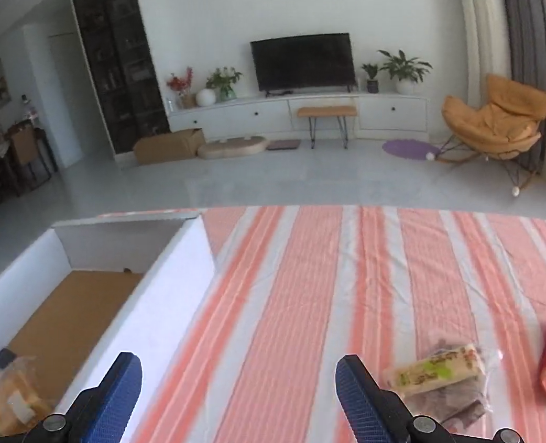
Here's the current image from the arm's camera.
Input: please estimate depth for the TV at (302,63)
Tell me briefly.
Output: Maybe 2.60 m.
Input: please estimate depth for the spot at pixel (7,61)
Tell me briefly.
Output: Maybe 2.96 m.
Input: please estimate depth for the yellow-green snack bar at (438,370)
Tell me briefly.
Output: Maybe 0.24 m.
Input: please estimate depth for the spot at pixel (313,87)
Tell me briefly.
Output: Maybe 2.70 m.
